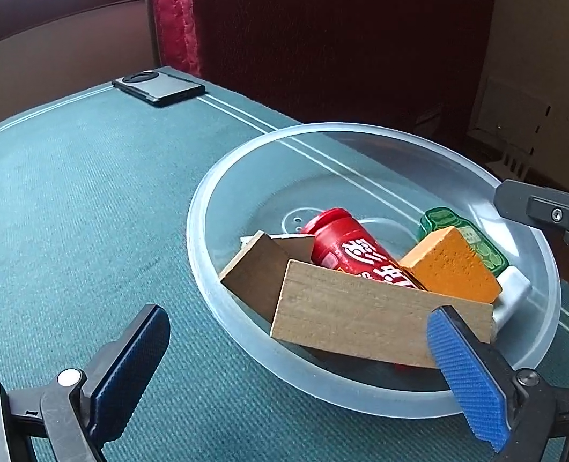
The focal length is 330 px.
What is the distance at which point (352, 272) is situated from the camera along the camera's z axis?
0.150 metres

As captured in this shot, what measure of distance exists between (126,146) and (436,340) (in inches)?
11.75

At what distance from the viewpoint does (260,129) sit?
0.319m

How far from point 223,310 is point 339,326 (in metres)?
0.046

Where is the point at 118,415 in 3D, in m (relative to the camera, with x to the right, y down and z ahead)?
(-0.044, 0.050, 0.070)

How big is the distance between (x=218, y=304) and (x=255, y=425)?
5.5cm

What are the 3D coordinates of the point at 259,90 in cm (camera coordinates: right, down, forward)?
(-4.5, -24.3, 53.4)

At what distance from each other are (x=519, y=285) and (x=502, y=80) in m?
1.859

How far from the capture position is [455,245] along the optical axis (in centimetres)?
13.9

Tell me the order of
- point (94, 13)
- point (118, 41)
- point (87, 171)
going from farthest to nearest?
point (118, 41) → point (94, 13) → point (87, 171)

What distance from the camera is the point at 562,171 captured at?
1.345m

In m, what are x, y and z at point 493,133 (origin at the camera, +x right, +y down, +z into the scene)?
(1.221, -0.559, 1.588)

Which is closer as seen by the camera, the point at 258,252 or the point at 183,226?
the point at 258,252

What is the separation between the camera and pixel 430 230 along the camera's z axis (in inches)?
7.62

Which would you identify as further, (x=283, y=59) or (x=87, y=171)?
(x=283, y=59)

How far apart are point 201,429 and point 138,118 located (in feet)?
1.064

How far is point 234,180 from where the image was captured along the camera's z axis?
8.07 inches

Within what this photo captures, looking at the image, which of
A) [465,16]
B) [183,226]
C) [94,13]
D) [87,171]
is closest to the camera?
[183,226]

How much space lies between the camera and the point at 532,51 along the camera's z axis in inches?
46.22

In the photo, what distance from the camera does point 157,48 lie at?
52.2 cm

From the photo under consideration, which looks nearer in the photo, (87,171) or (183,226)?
(183,226)

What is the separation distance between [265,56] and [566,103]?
1697mm

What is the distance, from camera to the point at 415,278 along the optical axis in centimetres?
13.8
